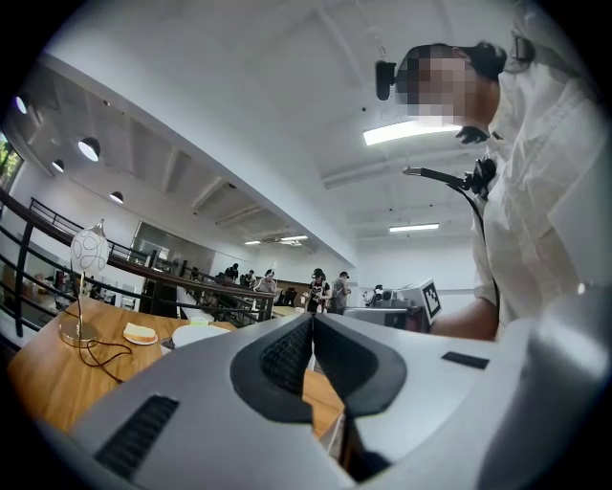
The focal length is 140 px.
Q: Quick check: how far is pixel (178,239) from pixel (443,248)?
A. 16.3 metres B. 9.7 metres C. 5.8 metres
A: B.
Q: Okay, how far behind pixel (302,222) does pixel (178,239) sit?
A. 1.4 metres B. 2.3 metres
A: B.
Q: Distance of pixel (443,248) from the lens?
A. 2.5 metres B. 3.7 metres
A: B.
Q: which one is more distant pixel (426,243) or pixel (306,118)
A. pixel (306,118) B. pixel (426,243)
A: B.
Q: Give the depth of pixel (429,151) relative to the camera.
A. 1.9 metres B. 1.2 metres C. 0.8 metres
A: A.
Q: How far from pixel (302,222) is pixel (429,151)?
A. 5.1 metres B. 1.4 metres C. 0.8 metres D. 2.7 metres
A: D.
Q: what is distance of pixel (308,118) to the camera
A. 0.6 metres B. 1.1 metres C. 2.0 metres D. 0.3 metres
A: C.
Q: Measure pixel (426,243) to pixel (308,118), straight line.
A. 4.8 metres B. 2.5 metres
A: A.
